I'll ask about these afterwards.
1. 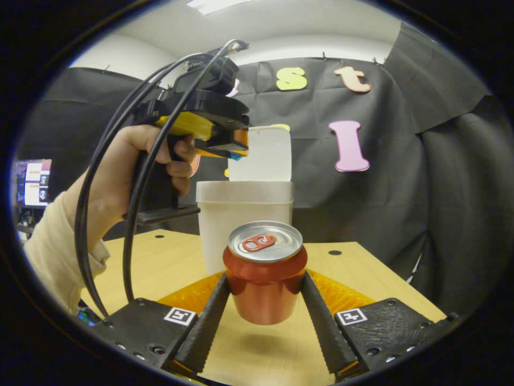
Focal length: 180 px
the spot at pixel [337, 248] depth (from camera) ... 62cm
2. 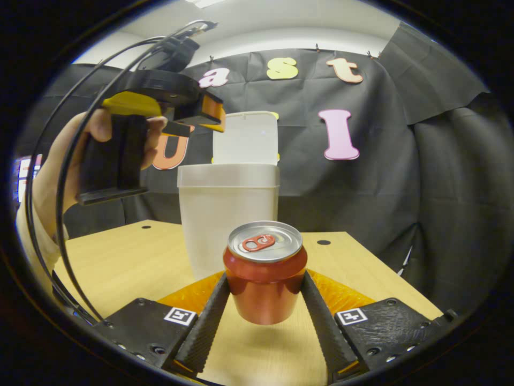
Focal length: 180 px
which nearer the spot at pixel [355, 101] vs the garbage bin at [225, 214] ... the garbage bin at [225, 214]
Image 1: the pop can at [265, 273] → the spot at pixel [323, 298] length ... 4cm
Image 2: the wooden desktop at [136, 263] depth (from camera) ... 38cm
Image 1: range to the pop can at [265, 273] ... 10cm
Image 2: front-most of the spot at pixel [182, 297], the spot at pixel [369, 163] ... the spot at pixel [182, 297]
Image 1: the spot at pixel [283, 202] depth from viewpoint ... 30cm
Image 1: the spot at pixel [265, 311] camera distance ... 11cm
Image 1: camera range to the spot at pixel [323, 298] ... 8cm
